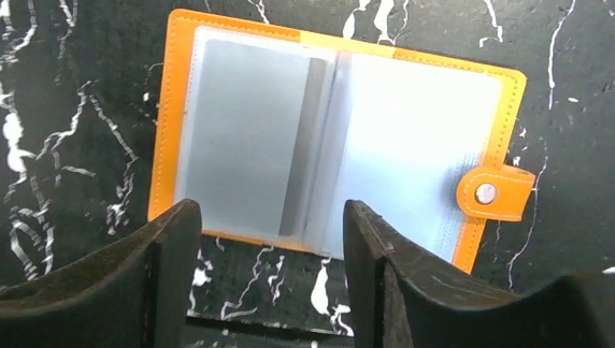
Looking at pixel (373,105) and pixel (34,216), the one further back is pixel (34,216).
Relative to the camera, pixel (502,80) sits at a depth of 20.4 cm.
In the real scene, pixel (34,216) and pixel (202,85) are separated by 11.6 cm, point to point.
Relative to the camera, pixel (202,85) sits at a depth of 20.7 cm.
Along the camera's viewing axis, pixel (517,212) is 20.8 cm out.
